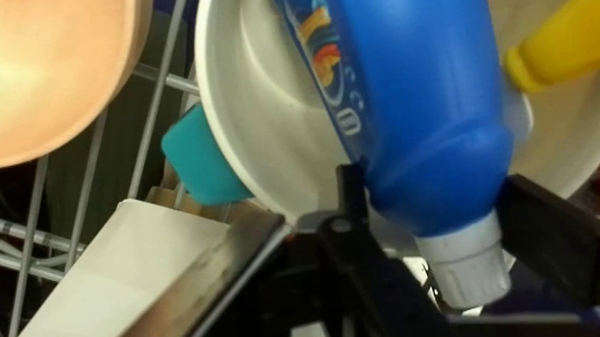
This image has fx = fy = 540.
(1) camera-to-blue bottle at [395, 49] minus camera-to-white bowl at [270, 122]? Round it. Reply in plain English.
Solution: Roughly -5 cm.
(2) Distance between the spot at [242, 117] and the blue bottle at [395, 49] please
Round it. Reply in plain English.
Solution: Estimated: 6 cm.
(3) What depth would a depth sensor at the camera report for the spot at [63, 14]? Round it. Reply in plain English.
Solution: Around 20 cm.
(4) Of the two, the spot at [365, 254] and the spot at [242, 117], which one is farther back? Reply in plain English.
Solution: The spot at [242, 117] is the farther one.
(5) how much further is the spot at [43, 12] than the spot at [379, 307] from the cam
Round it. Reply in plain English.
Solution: Roughly 12 cm.
